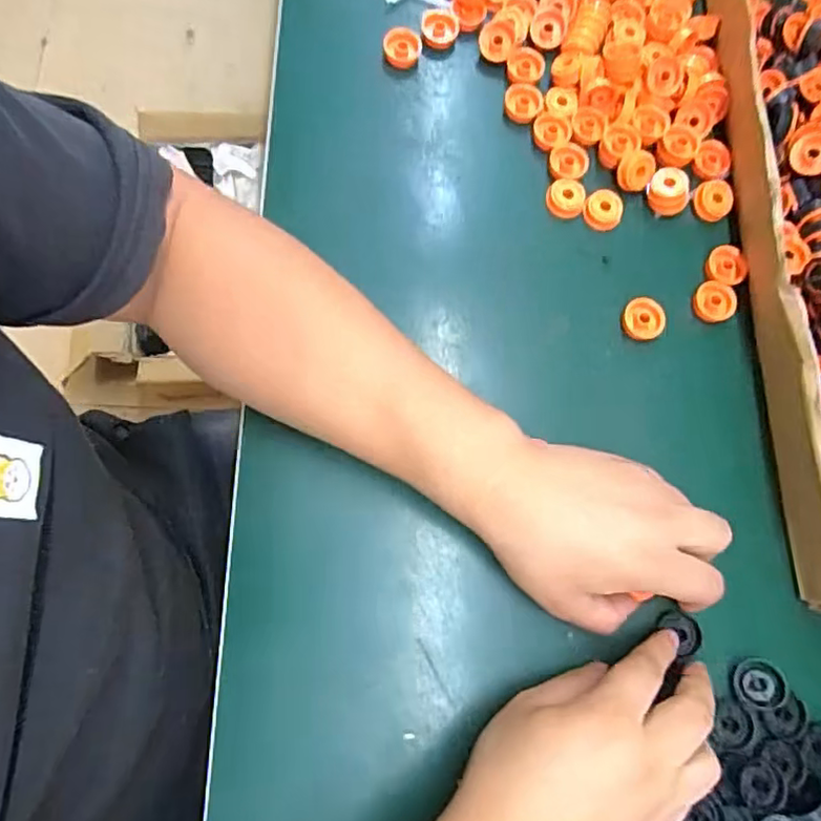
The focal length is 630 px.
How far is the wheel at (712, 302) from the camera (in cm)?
40.8
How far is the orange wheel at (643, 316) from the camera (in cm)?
40.2
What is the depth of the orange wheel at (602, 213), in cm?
42.0
